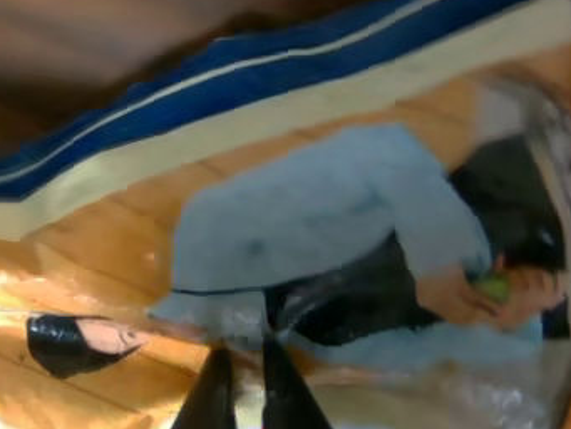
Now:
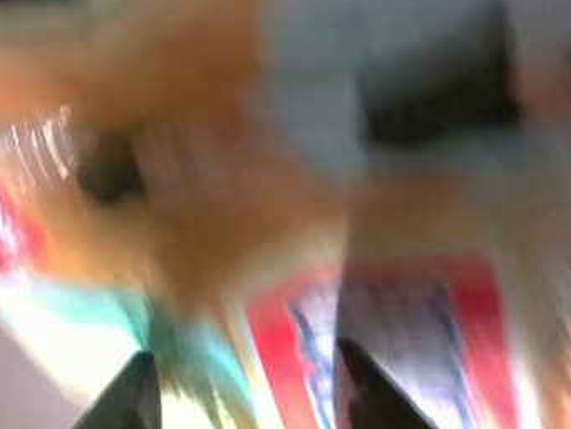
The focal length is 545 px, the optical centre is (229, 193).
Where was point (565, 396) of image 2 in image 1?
out of view
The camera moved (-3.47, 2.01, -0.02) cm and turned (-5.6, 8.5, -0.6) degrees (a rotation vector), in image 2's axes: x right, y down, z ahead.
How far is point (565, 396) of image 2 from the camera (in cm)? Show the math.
Match in image 1: out of view, so can't triangulate
Depth ≈ 11.9 cm
